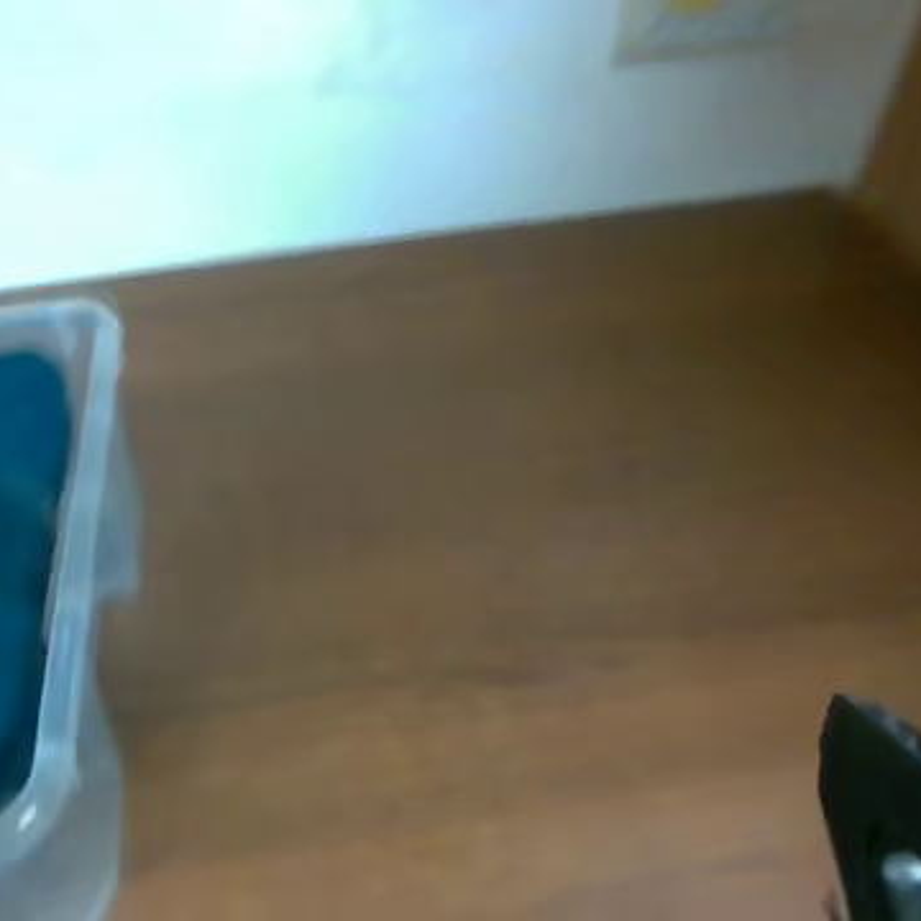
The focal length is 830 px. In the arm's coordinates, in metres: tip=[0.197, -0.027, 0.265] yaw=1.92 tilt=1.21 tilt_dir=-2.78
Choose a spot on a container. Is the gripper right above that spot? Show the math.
Container: pixel (52, 878)
Going straight down, the gripper lands: below the picture
Error right in the picture: about -0.136 m
Error up in the picture: about 0.075 m
Picture right, in the arm's axes = (cos(yaw), sin(yaw)) = (cos(1.92), sin(1.92)) = (-0.342, 0.940)
Picture up, in the arm's axes = (-sin(yaw), cos(yaw)) = (-0.940, -0.342)
Move = error right * picture right + error up * picture up = -0.136 * (-0.342, 0.940) + 0.075 * (-0.940, -0.342) = (-0.024, -0.153) m
New position = tip + move = (0.197, -0.027) + (-0.024, -0.153) = (0.173, -0.180) m
Length of the move = sqrt((-0.024)^2 + (-0.153)^2) = 0.155 m
Lined up (within 0.02 m)? 0.155 >= 0.02, so no
